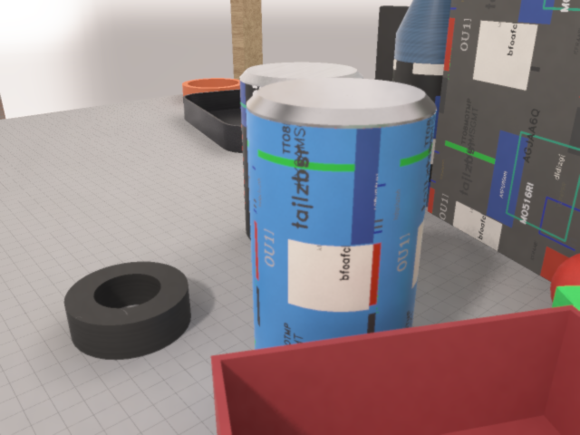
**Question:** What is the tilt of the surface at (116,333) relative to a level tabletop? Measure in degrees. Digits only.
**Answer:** 90

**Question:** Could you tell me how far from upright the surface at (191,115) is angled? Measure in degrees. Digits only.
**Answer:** 0

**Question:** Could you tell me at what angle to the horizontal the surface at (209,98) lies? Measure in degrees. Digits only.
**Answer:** 90

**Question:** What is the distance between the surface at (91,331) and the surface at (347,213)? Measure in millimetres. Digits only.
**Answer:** 137

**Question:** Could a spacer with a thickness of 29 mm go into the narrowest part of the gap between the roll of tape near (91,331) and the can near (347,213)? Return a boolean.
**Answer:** True

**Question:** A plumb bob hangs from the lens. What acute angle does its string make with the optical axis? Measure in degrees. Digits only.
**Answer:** 66

